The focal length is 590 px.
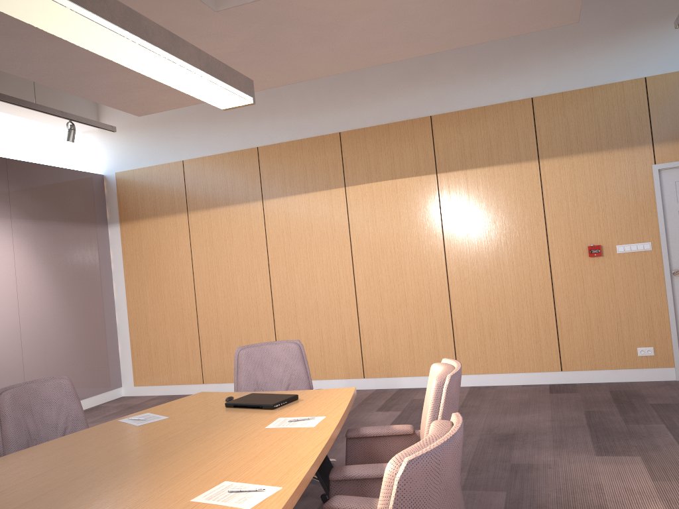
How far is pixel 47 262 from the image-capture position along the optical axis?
23.0 feet

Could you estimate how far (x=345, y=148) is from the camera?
6.93m

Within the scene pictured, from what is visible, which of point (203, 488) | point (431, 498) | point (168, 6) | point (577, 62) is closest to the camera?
point (431, 498)

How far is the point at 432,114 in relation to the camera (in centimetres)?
660

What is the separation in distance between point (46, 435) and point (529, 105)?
5.38 metres

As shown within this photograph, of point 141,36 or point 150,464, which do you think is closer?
point 150,464

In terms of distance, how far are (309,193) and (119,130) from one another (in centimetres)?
294

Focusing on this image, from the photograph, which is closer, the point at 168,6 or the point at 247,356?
the point at 168,6

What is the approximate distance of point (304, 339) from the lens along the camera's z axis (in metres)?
7.11

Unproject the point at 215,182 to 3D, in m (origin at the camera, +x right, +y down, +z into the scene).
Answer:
(-1.59, -0.92, 7.50)

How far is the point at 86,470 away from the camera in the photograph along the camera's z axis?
2.23 metres

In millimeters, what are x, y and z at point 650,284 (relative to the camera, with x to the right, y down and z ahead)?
(3112, 302, 5890)

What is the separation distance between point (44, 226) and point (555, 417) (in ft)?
19.6

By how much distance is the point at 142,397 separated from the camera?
7781mm

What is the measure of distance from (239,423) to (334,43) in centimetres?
290

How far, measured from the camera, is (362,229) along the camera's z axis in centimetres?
686

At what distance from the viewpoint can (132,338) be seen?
792 centimetres

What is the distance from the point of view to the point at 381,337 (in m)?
6.80

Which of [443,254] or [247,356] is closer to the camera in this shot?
[247,356]

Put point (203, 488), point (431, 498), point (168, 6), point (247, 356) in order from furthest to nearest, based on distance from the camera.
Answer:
point (247, 356), point (168, 6), point (203, 488), point (431, 498)

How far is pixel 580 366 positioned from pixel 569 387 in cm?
28

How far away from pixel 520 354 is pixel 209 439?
4557mm

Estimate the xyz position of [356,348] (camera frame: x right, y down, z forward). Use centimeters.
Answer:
(20, 110, 690)
